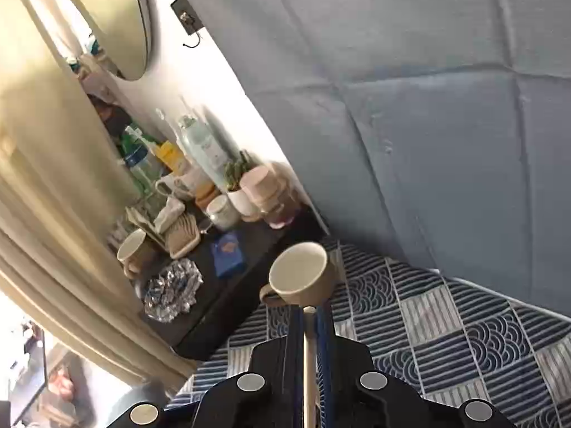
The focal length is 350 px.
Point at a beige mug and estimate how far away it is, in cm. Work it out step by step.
Location: (301, 275)
Edges: (269, 274), (337, 274)
Size in pixels = 337 - 269 = 68 px
Actual size ~ 10.9 cm
Distance = focal length * actual size / size in pixels = 350 * 10.9 / 68 = 56.1 cm
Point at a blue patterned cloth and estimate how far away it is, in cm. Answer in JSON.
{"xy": [456, 340], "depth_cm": 39.8}
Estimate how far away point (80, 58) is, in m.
0.818
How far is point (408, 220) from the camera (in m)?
0.438
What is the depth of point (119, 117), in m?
0.932
